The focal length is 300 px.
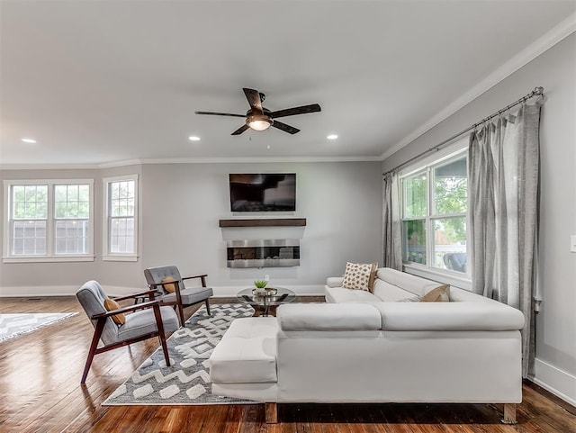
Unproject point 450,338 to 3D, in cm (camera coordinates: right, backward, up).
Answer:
(105, -195, -79)

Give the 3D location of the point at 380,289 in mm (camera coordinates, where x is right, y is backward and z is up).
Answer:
(1242, -4055, -981)

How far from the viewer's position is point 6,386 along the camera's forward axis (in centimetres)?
256

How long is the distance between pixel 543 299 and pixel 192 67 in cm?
348

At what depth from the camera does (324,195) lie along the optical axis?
5988 millimetres

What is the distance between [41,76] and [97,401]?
9.41ft

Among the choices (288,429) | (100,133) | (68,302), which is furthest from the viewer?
(68,302)

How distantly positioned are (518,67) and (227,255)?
16.4 feet

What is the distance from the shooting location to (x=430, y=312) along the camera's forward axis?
6.44 feet

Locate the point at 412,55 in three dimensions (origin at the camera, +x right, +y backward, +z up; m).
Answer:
(1.03, -2.49, 1.33)

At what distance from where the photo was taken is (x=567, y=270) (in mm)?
2209

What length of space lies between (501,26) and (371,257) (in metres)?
4.39

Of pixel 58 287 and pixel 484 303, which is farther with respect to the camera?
pixel 58 287

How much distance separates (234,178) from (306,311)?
164 inches

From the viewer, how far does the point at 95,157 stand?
19.0 feet

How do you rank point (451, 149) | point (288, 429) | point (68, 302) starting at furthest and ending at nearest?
point (68, 302) → point (451, 149) → point (288, 429)

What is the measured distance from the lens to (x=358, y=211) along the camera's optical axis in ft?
19.6

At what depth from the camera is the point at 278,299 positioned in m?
3.60

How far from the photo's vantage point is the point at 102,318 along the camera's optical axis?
102 inches

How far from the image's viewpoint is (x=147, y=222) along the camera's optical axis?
595cm

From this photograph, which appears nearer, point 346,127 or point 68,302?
point 346,127

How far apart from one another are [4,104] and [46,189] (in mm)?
3638

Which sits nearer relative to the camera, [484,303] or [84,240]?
[484,303]
